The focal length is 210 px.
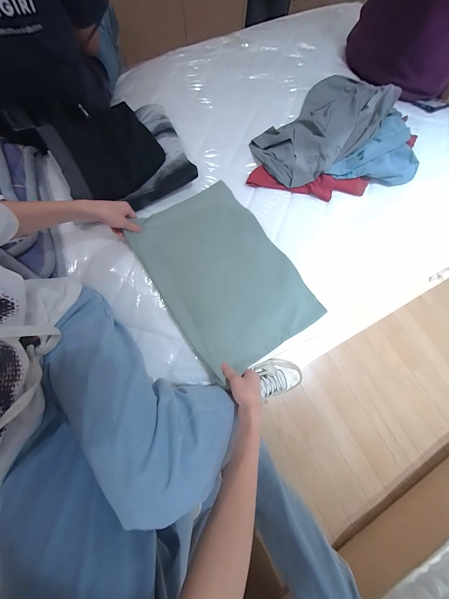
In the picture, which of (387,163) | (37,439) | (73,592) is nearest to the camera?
(73,592)

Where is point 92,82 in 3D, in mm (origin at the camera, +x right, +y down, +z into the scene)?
(-390, -633, 591)

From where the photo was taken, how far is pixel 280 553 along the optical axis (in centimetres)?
51.1

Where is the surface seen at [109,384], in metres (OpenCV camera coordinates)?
(-0.161, 0.116, 0.289)

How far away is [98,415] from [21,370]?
0.118 meters

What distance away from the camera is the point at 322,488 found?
0.882m

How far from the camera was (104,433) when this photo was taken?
24.9 cm

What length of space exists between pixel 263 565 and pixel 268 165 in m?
1.447

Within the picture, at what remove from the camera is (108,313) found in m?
0.462

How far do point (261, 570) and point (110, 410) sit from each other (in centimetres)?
112.2

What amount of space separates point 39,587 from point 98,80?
3.572 feet

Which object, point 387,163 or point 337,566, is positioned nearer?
point 337,566

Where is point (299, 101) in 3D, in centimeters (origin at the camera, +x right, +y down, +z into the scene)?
(23.8, -63.6, 67.5)

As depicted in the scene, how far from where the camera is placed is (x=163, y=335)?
499 millimetres

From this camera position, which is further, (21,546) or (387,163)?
(387,163)

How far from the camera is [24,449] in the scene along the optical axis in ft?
1.035

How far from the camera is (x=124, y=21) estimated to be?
745 mm

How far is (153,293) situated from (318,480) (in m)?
1.010

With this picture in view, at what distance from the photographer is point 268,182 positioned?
0.604 metres

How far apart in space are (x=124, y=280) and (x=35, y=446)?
1.139ft

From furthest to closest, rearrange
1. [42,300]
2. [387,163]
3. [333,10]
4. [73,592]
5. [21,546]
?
[333,10] → [387,163] → [42,300] → [21,546] → [73,592]

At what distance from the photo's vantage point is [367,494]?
2.850 ft

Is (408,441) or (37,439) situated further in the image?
(408,441)
